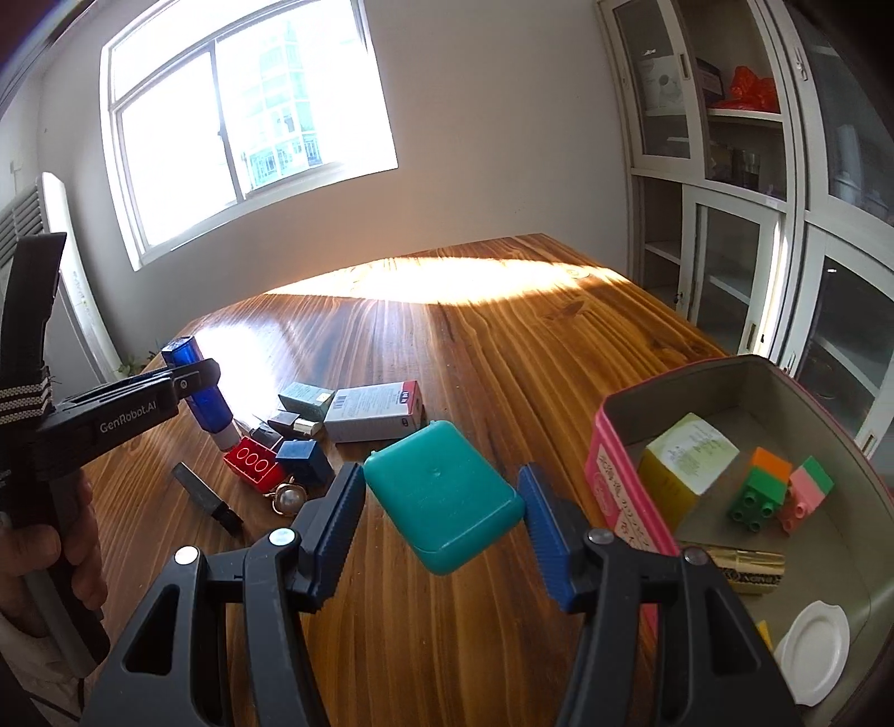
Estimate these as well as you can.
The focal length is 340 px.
object width the teal case at (445, 498)	4 cm
